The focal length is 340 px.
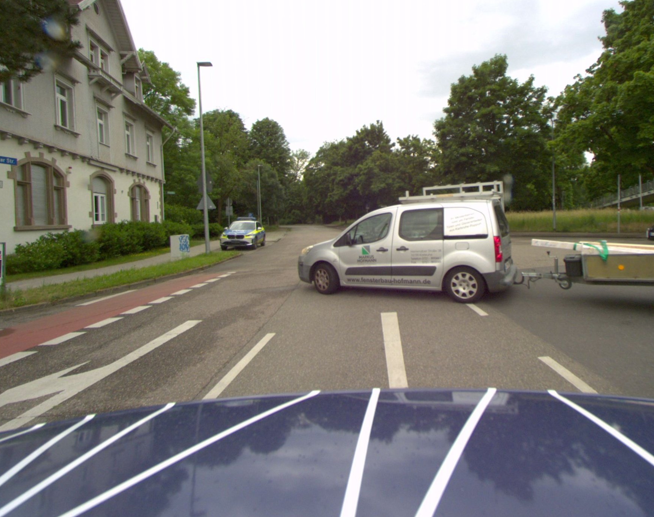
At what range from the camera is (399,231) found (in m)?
5.78

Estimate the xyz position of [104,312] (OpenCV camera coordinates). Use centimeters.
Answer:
(-420, 98, 759)

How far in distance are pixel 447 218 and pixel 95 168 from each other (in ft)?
63.3

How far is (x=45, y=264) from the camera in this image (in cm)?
1254

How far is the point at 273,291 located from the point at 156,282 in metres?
4.14

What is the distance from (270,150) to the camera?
60.6m

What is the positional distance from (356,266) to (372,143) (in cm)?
3902

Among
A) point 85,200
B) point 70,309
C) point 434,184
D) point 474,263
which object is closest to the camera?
point 474,263

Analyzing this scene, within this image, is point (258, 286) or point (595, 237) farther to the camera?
point (595, 237)

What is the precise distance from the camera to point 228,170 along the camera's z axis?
37918 millimetres

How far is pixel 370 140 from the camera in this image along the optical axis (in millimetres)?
41679

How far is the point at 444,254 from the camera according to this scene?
5.36 m

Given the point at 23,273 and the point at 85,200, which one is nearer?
the point at 23,273

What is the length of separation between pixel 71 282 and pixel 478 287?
37.5 feet

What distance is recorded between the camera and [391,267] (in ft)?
19.2

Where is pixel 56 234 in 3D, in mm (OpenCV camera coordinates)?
(-10920, -1152, 16022)

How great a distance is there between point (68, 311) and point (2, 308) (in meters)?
1.14

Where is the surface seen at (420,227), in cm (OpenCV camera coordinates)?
(176, -56, 608)

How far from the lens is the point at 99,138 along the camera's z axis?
19.4 metres

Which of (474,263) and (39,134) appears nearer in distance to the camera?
(474,263)

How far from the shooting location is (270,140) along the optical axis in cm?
6098

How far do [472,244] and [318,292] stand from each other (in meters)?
3.16

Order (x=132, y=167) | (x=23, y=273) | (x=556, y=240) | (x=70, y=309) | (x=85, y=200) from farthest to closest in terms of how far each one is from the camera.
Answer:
(x=132, y=167)
(x=85, y=200)
(x=556, y=240)
(x=23, y=273)
(x=70, y=309)
